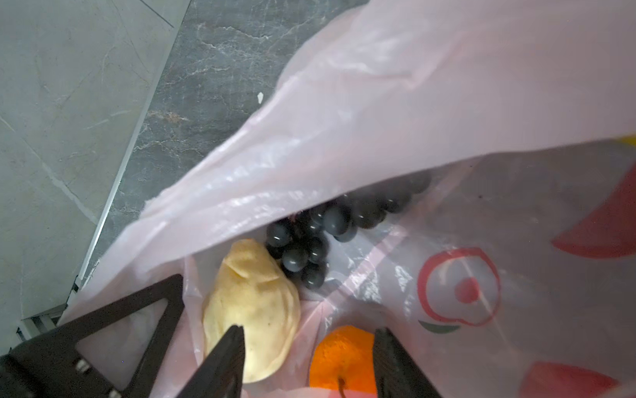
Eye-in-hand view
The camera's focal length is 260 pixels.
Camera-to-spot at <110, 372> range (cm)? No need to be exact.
14
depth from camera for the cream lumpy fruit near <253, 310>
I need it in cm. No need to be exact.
16
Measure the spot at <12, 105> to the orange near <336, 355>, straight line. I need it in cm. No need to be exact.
40
